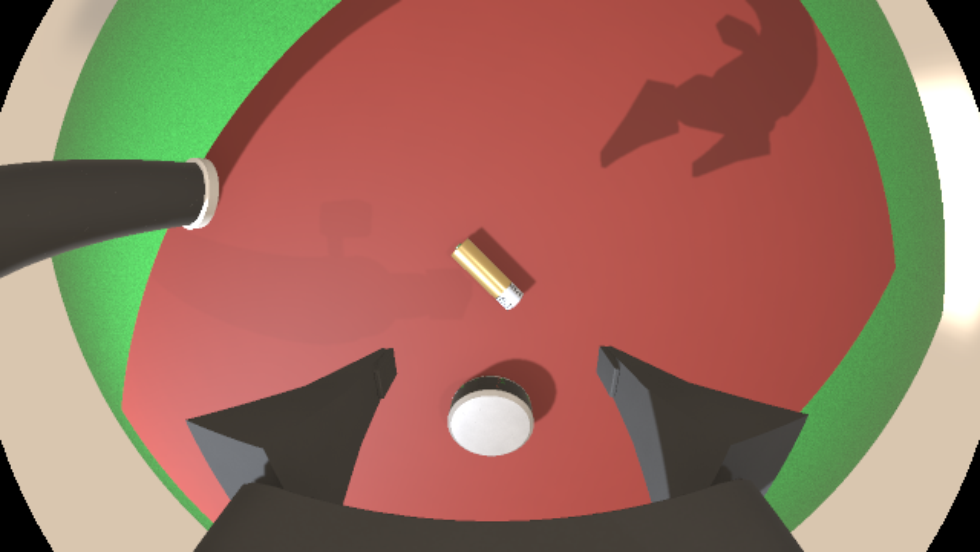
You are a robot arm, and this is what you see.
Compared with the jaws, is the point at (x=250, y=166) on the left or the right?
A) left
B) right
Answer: A
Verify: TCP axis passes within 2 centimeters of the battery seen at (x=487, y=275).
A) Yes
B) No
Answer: A
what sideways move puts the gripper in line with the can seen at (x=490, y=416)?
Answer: Left 0.4 centimeters.
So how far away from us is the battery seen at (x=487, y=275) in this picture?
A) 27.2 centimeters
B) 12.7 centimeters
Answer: A
